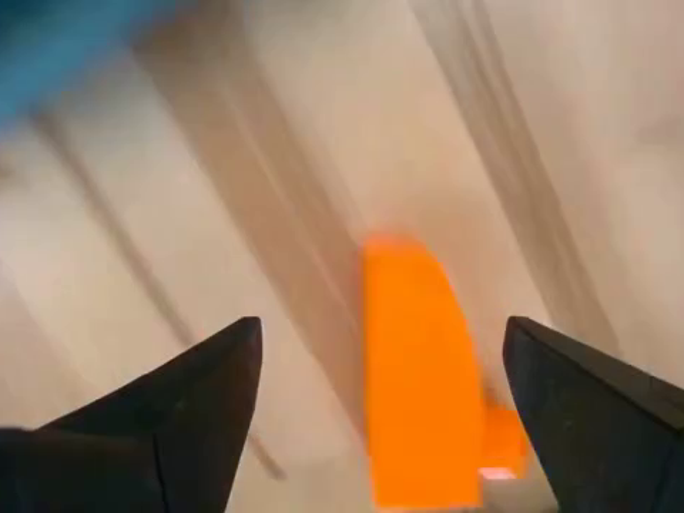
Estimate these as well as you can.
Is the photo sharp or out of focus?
Blurry and out of focus
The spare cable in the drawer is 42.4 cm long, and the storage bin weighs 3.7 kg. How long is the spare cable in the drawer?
42.4 cm
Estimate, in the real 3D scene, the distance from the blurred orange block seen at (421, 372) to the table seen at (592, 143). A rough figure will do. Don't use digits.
one hundred five millimetres
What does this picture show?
A blurry close-up shows a bright orange object between two dark gripper fingers over a pale wood-grain surface, with something blue in the top left corner.
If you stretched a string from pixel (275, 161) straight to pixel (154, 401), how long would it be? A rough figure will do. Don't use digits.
one hundred seventeen millimetres
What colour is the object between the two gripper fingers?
The object between the fingers is bright orange.
